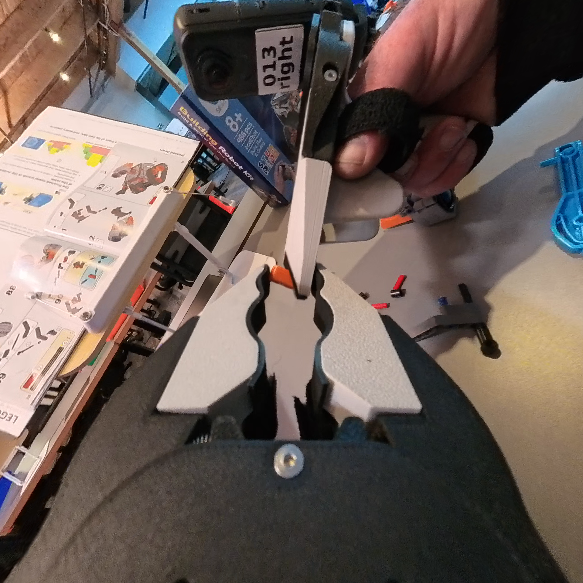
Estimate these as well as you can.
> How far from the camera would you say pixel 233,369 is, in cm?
Pixel 233,369 appears at a camera distance of 7.2 centimetres.
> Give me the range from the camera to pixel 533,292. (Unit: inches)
Pixel 533,292 appears at a camera distance of 6.2 inches.
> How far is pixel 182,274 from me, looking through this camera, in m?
Looking through the camera, pixel 182,274 is about 1.578 metres away.
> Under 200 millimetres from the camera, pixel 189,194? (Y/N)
N
